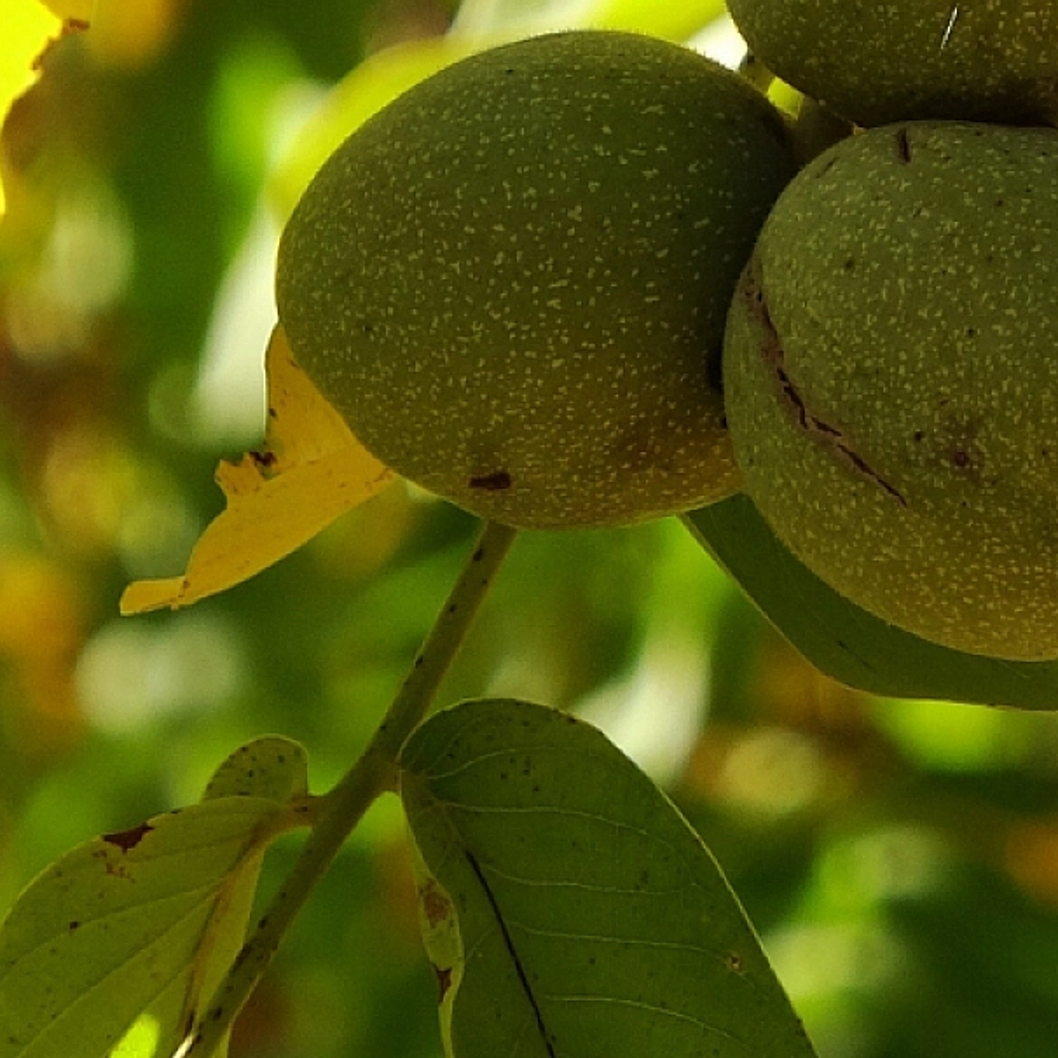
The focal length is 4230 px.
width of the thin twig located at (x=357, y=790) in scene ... 3 millimetres.
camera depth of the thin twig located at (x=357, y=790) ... 374 millimetres.
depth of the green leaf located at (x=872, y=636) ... 384 millimetres.
